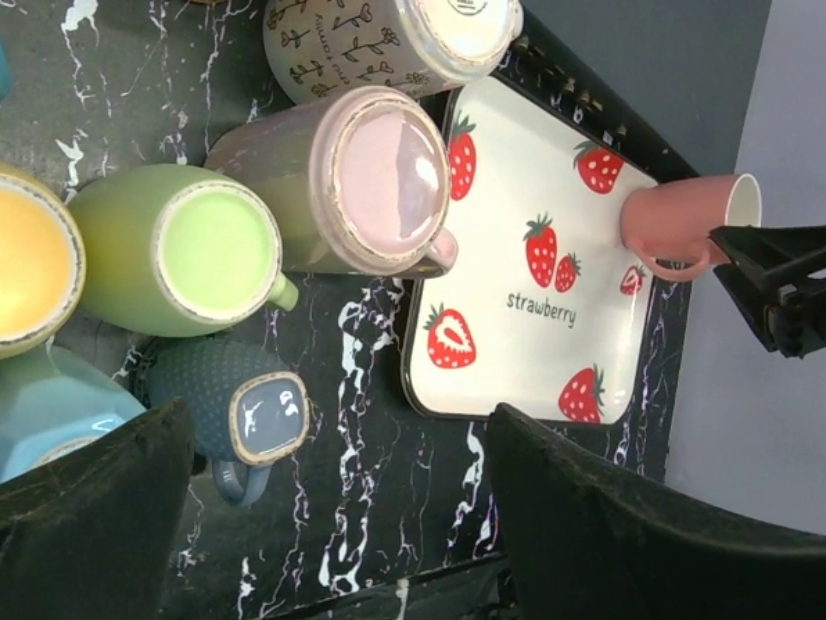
Which way in the image should the light blue mug located at column 36, row 405 be dragged so it ends up nearer the green mug located at column 179, row 232, right or left? right
If the green mug located at column 179, row 232 were dragged vertically to the bottom of the photo, would the bottom-left quarter contain it? yes
On a slide of this picture viewed from its reverse side, which way from the dark blue mug located at column 245, row 394 is the light blue mug located at column 36, row 405, left or right? right
In a NumPy image array indexed as img[row, col] with row 0 at the top, is the row index of the green mug located at column 179, row 232 smaller than that of the light blue mug located at column 36, row 405? yes
Is the gripper's horizontal pixel coordinate larger or smaller than the dark blue mug located at column 245, row 394's, when x is measured from the right edge of the camera image? smaller
